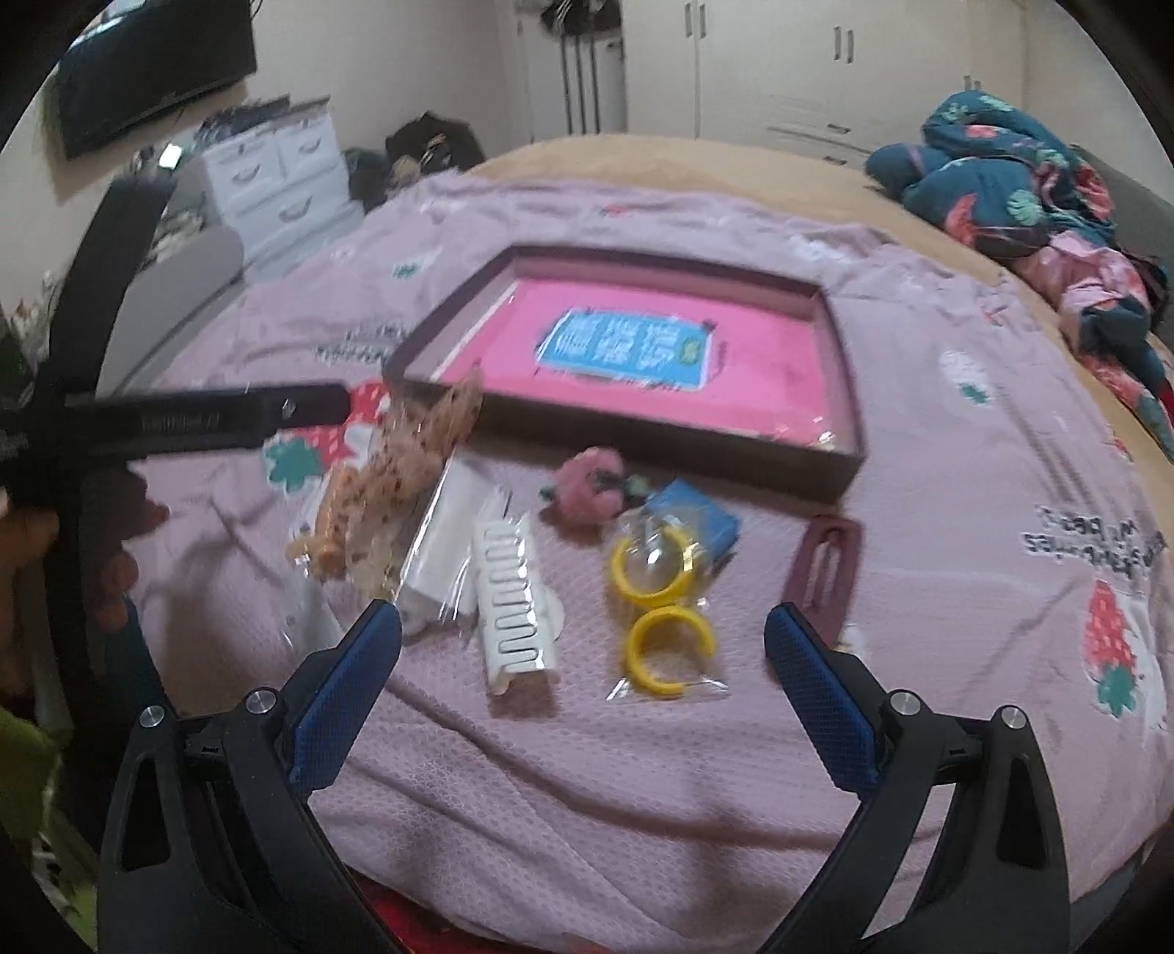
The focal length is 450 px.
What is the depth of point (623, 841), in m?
0.134
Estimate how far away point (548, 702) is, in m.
0.172
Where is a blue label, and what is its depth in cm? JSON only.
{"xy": [646, 349], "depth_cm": 32.7}
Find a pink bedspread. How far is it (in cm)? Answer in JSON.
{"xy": [674, 826], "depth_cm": 13.3}
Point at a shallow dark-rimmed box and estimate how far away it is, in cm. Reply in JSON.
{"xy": [808, 452], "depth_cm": 21.3}
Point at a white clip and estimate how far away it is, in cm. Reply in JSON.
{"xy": [519, 610], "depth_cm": 16.7}
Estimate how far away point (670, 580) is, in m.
0.186
